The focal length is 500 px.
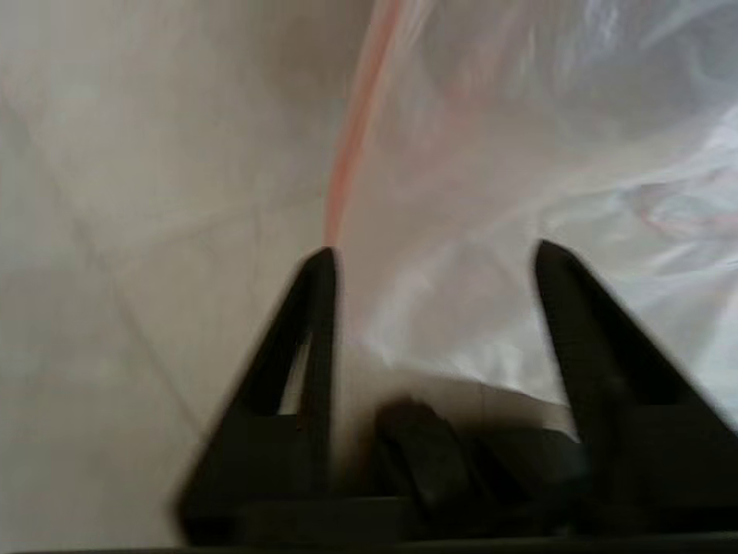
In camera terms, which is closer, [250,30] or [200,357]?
[250,30]

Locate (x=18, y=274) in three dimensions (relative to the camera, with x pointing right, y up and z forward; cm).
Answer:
(-24.4, 0.2, 35.9)

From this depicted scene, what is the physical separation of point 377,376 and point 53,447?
0.304m

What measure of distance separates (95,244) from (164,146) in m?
0.088

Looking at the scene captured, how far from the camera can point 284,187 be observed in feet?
1.337

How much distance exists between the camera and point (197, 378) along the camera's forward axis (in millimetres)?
467

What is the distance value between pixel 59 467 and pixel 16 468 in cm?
3.1

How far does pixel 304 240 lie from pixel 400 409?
21.7cm

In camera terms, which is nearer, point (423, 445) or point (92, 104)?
point (92, 104)

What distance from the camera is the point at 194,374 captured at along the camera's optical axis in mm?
463

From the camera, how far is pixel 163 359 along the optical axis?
44.3 centimetres

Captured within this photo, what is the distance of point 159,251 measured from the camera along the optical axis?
0.392 m

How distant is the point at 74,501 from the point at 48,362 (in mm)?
166

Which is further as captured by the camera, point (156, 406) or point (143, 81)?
point (156, 406)

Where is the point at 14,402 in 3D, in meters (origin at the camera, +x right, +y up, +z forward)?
(-0.279, -0.099, 0.405)

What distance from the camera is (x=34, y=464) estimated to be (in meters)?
0.442

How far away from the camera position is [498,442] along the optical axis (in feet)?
1.707

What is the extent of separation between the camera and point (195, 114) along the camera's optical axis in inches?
14.01

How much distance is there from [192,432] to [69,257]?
216 mm

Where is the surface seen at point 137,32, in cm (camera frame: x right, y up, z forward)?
(-14.4, 15.3, 32.0)

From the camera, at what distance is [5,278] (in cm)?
35.7
